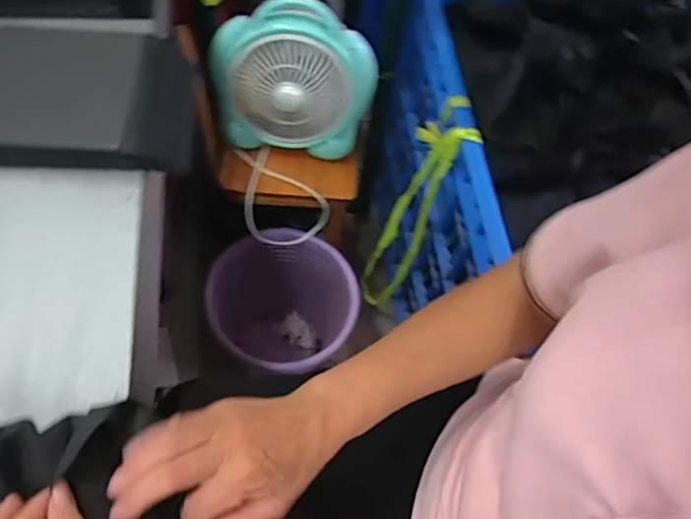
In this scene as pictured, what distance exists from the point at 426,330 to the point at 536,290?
0.090 meters

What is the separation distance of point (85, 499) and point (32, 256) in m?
0.259

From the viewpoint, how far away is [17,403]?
45.1 cm

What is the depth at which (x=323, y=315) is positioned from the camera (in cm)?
122.8

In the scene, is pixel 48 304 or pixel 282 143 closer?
pixel 48 304

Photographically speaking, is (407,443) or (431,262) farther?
(431,262)

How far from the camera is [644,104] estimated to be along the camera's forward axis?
932 millimetres

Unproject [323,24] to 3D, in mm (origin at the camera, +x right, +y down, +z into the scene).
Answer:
(-34, -322, 777)

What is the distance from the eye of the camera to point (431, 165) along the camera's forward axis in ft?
2.806

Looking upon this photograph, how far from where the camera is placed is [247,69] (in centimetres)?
80.5

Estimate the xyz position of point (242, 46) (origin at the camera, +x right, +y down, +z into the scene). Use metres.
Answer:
(-0.147, -0.297, 0.776)

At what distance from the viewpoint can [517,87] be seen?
0.824 meters

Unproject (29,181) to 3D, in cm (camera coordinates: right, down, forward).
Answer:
(-31.6, -7.8, 52.1)

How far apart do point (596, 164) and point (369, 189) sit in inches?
20.71

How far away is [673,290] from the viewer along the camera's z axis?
25.6 centimetres

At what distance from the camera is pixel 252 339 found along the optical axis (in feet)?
3.925

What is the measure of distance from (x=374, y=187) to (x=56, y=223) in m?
0.865

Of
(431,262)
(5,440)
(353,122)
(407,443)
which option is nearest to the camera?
(5,440)

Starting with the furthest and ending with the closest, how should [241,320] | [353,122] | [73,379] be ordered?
[241,320] → [353,122] → [73,379]

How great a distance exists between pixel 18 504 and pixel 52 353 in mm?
158

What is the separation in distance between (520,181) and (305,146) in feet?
1.096

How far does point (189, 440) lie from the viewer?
0.353 meters

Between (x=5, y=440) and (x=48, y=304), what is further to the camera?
(x=48, y=304)
